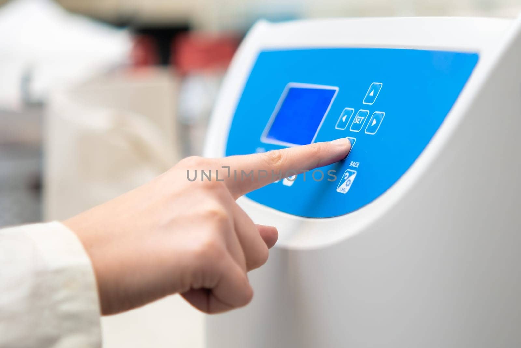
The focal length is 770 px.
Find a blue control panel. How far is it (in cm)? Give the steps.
Location: (350, 110)
Opposite edges: (228, 154), (469, 75)
Size in the image = √((469 − 228)² + (154 − 75)²) = 254 px
Real size ≈ 16.0 cm
Distance = focal length × real size ÷ size in the image = 770 × 16.0 ÷ 254 = 48.5 cm
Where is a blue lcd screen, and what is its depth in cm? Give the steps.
Location: (298, 114)
Opposite edges: (271, 143), (326, 86)
Size in the image = √((326 − 271)² + (143 − 86)²) = 79 px
Real size ≈ 5.3 cm
Distance = focal length × real size ÷ size in the image = 770 × 5.3 ÷ 79 = 51.7 cm
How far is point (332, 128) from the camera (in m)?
0.491
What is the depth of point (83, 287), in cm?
41.6
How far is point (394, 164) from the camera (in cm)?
45.0
